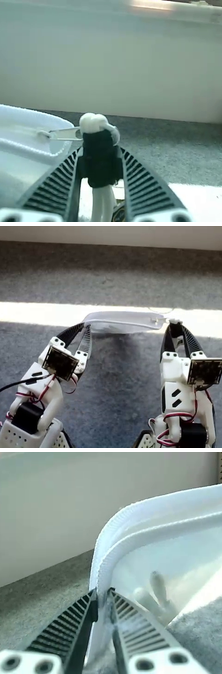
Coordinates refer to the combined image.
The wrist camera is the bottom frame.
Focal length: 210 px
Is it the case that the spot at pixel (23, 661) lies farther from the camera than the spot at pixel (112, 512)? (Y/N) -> N
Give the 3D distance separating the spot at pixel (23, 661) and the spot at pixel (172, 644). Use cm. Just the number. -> 5.7
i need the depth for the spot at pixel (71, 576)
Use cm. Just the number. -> 46.3
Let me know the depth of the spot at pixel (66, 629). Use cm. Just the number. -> 9.8
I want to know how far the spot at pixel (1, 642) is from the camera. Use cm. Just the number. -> 34.4
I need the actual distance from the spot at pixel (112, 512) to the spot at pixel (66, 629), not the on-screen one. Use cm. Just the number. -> 41.4
